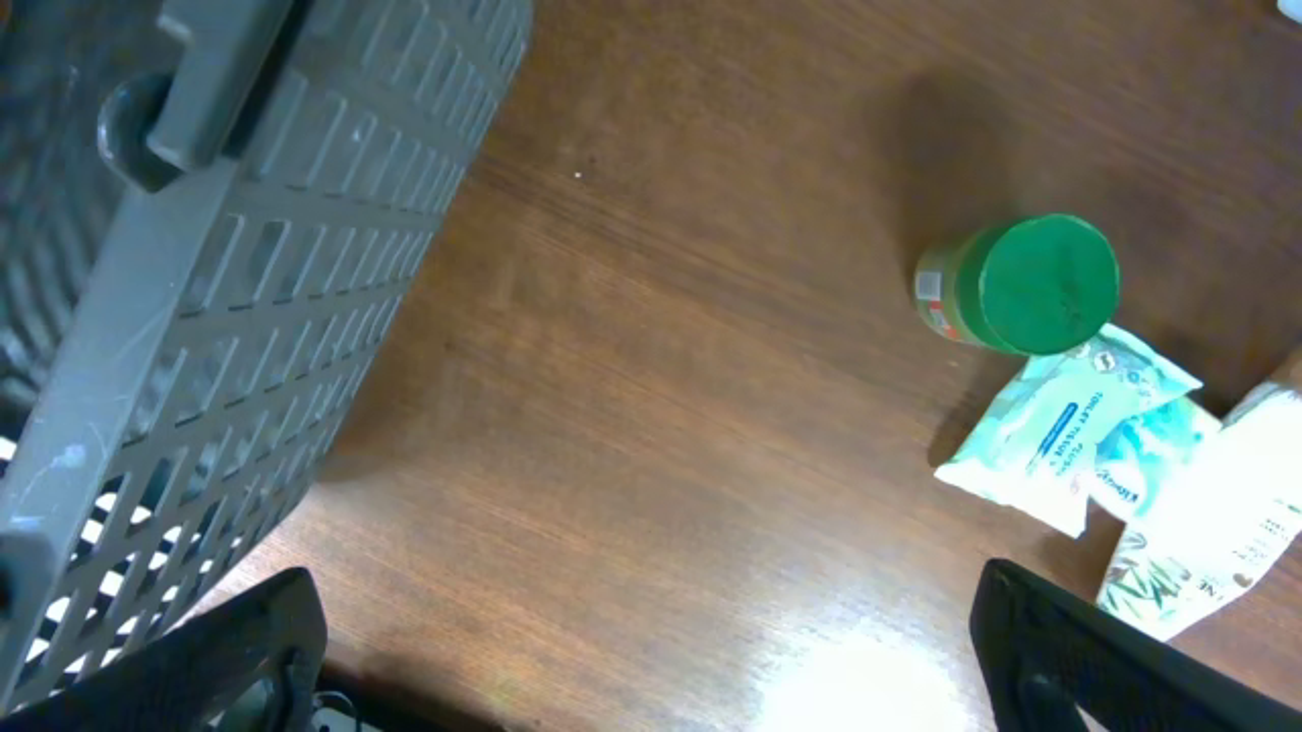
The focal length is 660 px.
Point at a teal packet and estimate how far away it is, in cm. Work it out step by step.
Position in the image: (1079, 389)
Edges: (1008, 502), (1139, 339)
Size in pixels = √((1139 − 1008)² + (502 − 339)²) = 209 px
Physical size ≈ 11.4 cm
Depth = focal length × physical size ÷ size in pixels = 660 × 11.4 ÷ 209 = 36.0 cm
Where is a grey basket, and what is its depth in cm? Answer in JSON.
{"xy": [259, 261], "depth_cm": 17.5}
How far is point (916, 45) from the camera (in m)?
0.368
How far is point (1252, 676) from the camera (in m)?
0.419
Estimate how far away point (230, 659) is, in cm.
7.5
